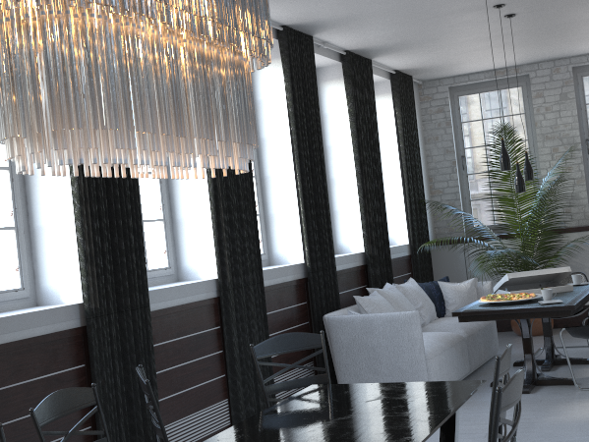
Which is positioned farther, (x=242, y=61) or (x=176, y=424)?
(x=176, y=424)

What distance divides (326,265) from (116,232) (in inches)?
121

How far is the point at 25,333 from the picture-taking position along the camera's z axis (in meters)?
4.45

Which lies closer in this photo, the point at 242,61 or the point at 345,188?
the point at 242,61

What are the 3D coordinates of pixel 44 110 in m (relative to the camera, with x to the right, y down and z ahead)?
(-0.58, -0.26, 2.01)

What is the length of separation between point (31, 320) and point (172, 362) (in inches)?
53.1

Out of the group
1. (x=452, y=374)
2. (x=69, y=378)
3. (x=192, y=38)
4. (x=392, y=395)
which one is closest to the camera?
(x=192, y=38)

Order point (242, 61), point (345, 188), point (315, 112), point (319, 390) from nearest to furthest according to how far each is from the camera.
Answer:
point (242, 61), point (319, 390), point (315, 112), point (345, 188)

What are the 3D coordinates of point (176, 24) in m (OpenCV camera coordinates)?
(-0.33, -0.55, 2.40)

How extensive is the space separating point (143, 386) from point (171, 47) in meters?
1.85

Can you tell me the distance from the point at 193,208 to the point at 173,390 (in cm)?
140

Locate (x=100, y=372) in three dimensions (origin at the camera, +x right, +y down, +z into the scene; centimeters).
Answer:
(-110, 86, 490)

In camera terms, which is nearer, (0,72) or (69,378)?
(0,72)

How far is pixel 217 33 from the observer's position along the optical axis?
252 cm

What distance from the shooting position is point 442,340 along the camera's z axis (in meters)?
7.58

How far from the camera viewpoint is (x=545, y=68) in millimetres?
11095

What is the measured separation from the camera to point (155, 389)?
5360 mm

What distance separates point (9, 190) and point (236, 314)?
81.2 inches

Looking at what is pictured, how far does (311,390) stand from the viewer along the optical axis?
14.1 ft

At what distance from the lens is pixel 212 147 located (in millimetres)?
2521

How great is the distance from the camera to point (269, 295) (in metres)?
7.03

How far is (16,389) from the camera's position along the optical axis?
14.3 ft

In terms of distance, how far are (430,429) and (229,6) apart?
1701 mm
